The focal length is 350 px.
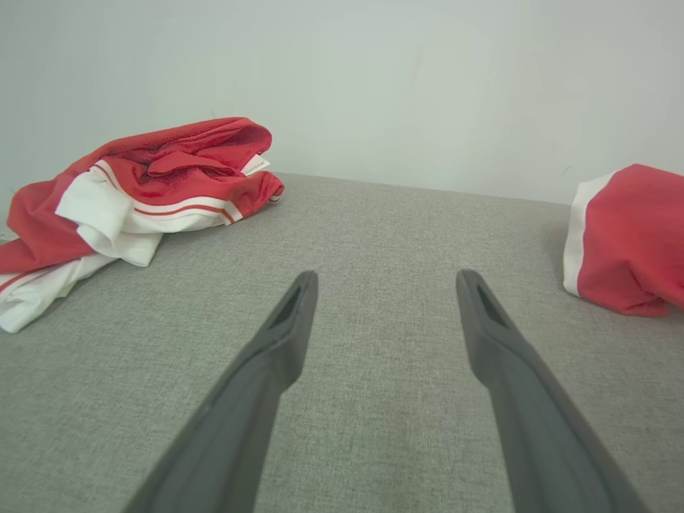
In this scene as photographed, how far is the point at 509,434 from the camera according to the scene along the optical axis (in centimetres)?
6.6

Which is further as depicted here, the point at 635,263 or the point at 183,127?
the point at 183,127

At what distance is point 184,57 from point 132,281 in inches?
18.24

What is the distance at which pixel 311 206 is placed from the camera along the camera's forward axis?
0.373 m

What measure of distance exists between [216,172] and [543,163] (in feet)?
1.667

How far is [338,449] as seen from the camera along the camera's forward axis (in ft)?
0.549

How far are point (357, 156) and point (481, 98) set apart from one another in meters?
0.219

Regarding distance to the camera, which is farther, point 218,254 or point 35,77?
point 35,77

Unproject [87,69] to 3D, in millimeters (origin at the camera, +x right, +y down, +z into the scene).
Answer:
(-422, -312, 621)

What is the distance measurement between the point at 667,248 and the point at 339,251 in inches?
9.62

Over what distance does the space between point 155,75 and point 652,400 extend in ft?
2.467

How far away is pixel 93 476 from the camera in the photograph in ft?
0.544

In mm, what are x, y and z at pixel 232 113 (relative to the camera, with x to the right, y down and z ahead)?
(-182, -240, 614)

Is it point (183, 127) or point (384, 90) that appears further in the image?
point (384, 90)

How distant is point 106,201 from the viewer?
277mm

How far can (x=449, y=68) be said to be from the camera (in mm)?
515

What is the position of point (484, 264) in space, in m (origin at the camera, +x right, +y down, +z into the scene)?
(0.119, 0.007, 0.278)

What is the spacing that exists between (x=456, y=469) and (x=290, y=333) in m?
0.128

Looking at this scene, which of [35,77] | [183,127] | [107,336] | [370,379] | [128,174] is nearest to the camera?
[370,379]

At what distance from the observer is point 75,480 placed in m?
0.164

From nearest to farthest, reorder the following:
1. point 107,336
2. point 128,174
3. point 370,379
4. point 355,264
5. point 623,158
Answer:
point 370,379 → point 107,336 → point 355,264 → point 128,174 → point 623,158

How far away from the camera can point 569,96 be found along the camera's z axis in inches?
19.60

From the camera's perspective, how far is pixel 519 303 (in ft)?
0.781
